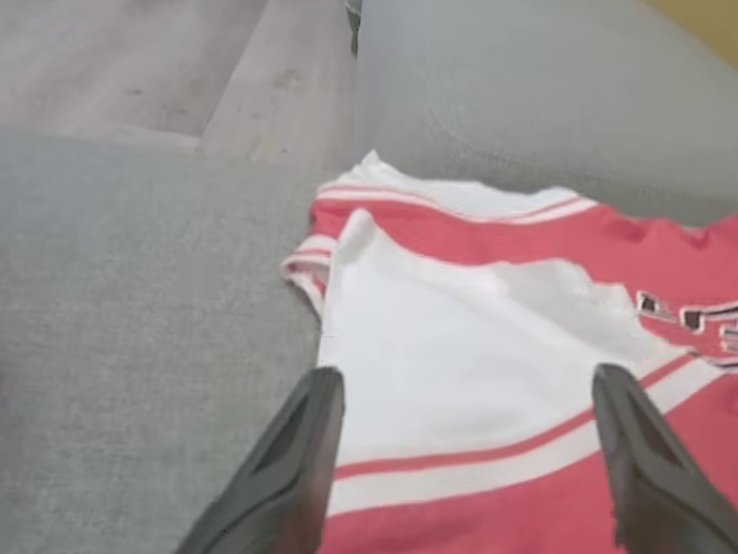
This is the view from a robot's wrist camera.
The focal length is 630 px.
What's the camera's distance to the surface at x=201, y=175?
32.1 centimetres.
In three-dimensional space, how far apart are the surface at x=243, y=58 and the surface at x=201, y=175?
130.9 centimetres.
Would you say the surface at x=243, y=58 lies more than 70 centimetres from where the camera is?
Yep.
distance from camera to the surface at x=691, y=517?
7.2 centimetres.
